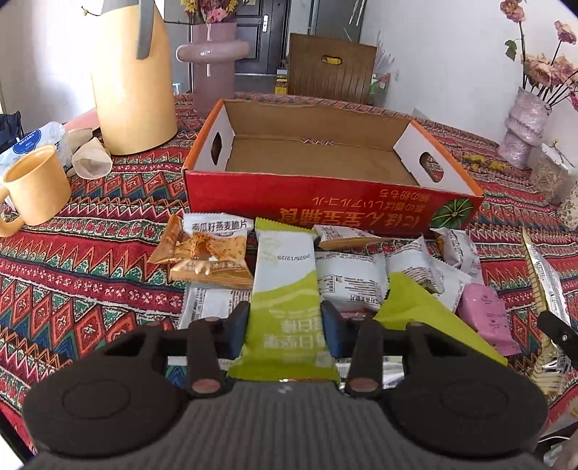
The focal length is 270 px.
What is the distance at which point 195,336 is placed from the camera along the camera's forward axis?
0.085 meters

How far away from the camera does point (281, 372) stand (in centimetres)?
12.8

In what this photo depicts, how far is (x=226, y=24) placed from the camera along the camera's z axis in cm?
37.5

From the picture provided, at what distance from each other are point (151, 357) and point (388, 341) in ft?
0.267

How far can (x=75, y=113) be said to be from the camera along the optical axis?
219.1cm

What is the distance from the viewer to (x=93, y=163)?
318mm

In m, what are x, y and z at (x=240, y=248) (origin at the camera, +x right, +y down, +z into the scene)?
(-0.035, 0.006, 0.205)

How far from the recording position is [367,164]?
0.396m

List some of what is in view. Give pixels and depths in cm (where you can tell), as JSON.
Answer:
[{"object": "yellow thermos jug", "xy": [134, 80], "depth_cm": 29.3}, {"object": "open red cardboard box", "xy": [325, 203], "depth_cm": 24.6}, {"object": "lime packet", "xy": [415, 303], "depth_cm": 16.6}, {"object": "mauve vase", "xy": [213, 62], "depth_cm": 41.3}, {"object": "yellow mug", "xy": [37, 184]}, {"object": "orange crisp packet", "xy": [213, 250], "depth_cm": 20.2}]

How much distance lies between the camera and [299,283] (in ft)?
0.572

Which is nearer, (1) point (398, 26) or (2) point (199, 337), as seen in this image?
(2) point (199, 337)

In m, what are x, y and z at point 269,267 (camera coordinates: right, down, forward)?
(-0.011, 0.018, 0.185)

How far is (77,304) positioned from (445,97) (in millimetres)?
1576

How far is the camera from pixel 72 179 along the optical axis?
1.045 ft

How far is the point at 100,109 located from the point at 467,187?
53.6 centimetres

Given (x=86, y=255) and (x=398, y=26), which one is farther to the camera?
(x=398, y=26)

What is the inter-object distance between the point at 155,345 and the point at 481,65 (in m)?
1.388

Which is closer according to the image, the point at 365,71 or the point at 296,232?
the point at 296,232
